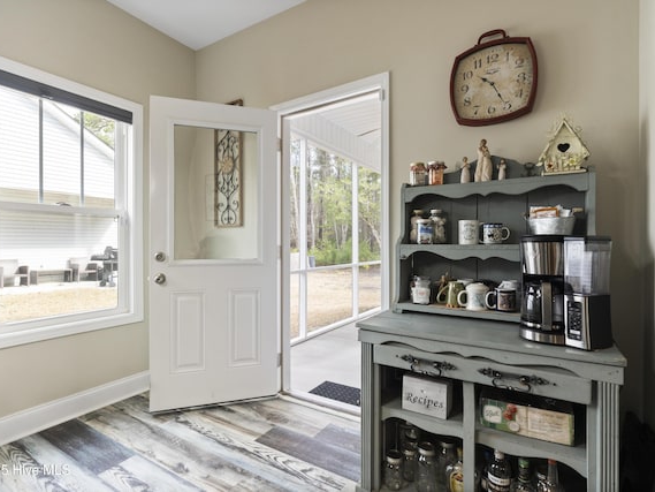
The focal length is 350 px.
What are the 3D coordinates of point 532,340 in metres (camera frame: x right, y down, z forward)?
(0.73, 0.34, 1.25)

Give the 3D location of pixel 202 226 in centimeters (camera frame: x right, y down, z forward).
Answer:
(-87, -14, 248)

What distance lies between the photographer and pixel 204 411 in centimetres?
231

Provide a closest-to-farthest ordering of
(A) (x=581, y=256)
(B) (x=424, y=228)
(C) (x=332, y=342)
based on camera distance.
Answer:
(A) (x=581, y=256) → (B) (x=424, y=228) → (C) (x=332, y=342)

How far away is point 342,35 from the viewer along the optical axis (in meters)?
2.26

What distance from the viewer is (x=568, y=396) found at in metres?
1.12

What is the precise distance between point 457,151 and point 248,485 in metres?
1.91

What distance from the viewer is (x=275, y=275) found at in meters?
2.53

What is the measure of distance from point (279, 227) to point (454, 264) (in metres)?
1.30

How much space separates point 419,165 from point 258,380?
179 cm

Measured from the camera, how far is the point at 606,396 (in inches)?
41.7

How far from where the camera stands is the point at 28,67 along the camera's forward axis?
2.09 meters

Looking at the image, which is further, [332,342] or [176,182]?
[332,342]

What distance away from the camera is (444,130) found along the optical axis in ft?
6.23

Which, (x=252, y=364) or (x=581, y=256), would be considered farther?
(x=252, y=364)

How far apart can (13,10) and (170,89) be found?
0.99m

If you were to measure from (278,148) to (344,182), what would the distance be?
2568 millimetres

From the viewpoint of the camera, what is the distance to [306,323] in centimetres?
424

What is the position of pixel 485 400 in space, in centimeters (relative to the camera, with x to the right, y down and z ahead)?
(59, 57, 130)

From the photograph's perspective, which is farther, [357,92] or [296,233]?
[296,233]

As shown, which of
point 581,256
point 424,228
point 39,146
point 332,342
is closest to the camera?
point 581,256

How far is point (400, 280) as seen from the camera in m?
1.77

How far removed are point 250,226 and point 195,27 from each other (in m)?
1.62
